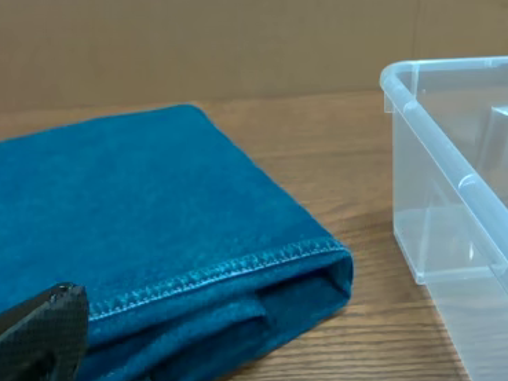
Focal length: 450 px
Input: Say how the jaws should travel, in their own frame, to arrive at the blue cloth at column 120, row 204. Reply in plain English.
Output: The TCP reaches the blue cloth at column 120, row 204 after a tool-frame translation of 5.1 in to the left, 4.0 in down and 7.9 in forward.
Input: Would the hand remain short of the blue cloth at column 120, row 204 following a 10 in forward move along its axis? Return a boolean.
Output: False
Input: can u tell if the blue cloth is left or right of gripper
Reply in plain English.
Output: The side of the gripper that the blue cloth is on is the left.
